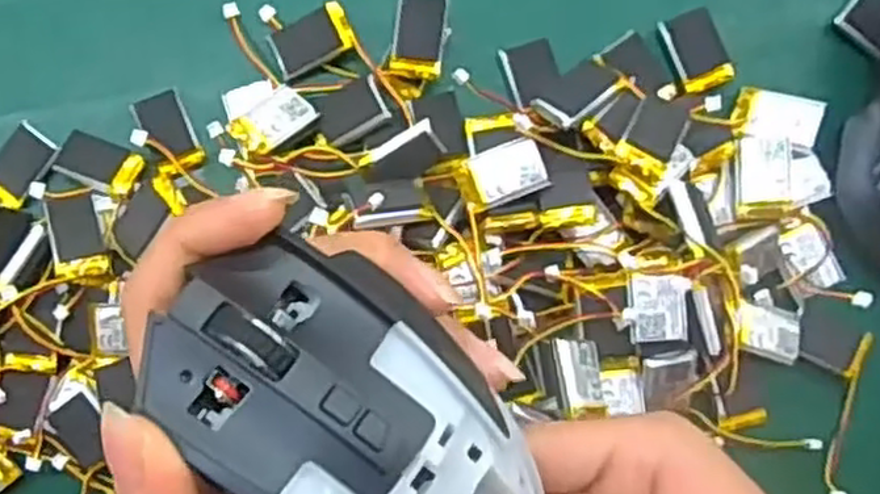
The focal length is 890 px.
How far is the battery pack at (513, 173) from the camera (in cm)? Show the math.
Edge pixels: (472, 186), (543, 159)
Real size ~ 2.8 cm
Size in the image = sqrt((543 - 472)**2 + (186 - 159)**2) = 76 px
Distance = focal length * real size / size in the image = 890 * 2.8 / 76 = 32.8 cm
